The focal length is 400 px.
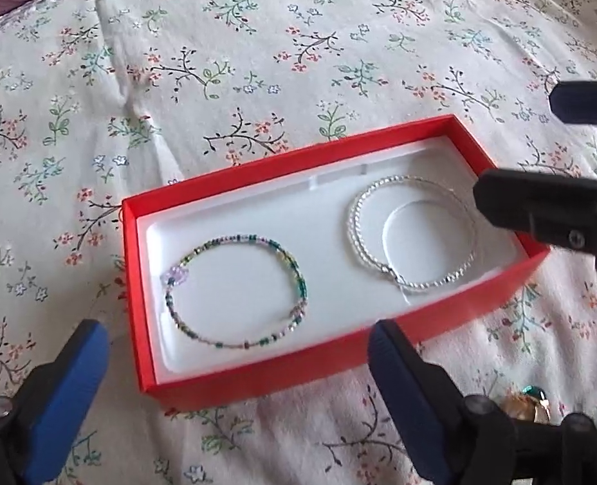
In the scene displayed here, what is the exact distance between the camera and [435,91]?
0.269 m

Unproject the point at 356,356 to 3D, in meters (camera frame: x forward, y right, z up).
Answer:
(0.163, 0.026, -0.048)

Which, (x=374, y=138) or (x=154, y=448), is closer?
(x=154, y=448)

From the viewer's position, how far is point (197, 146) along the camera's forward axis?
249mm

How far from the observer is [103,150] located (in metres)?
0.248

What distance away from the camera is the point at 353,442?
165mm

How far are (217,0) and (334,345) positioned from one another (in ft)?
0.999

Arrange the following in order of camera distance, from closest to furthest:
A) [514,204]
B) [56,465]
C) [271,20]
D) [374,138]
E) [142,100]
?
1. [56,465]
2. [514,204]
3. [374,138]
4. [142,100]
5. [271,20]

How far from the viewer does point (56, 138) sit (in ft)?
0.862

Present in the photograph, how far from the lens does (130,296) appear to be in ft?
0.475

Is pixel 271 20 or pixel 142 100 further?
pixel 271 20

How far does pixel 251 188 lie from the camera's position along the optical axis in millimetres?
188

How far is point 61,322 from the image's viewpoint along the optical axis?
0.624 feet

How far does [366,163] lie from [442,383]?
0.137 m

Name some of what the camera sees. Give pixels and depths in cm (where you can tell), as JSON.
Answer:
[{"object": "coloured bead bracelet", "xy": [235, 291]}, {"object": "red box", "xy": [336, 354], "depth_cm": 15.1}, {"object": "bed", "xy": [252, 10], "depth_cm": 29.5}, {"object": "clear bead bracelet", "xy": [413, 233]}]

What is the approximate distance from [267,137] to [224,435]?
181mm

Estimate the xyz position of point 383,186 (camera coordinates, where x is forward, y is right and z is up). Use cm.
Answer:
(19.5, 4.3, 2.8)

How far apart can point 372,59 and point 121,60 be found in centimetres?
20.2
